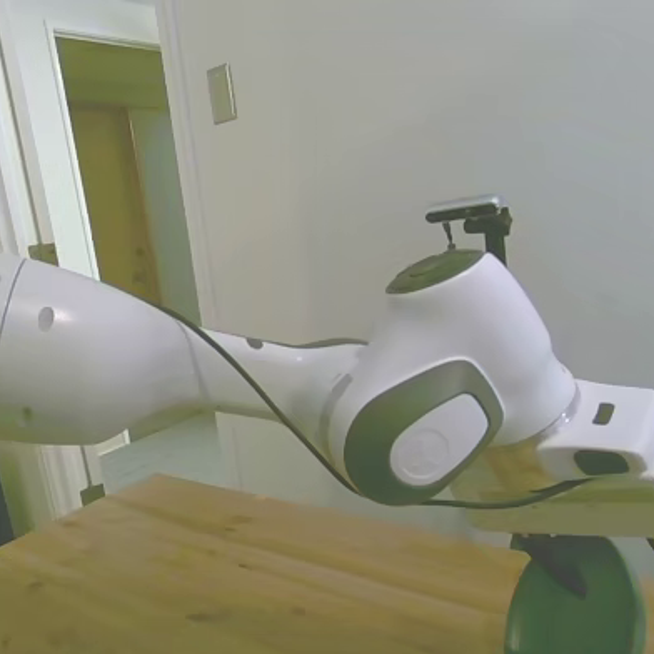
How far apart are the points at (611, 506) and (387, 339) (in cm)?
21.2
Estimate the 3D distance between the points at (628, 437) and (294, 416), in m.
0.23
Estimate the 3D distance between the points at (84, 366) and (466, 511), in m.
0.38
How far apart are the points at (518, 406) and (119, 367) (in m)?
0.27
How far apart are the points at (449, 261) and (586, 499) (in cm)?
21.1
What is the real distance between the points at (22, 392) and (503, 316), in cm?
29.7
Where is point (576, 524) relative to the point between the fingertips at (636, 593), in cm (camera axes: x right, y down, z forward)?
-7.2, -6.6, -4.4
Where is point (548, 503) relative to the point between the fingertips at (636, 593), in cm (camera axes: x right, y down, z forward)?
-9.3, -8.3, -4.2
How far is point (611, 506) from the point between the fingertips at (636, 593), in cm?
13.3
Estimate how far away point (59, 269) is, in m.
0.38
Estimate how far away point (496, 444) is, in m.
0.47
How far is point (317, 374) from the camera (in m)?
0.51
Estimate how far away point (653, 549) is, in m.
0.49
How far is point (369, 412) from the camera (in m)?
0.42
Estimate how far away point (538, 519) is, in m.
0.53
